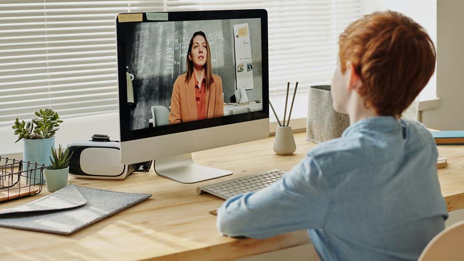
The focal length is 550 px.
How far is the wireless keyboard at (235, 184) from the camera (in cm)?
157.0
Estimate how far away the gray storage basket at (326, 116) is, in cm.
209.6
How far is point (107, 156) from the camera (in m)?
1.727
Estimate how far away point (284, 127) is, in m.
1.986
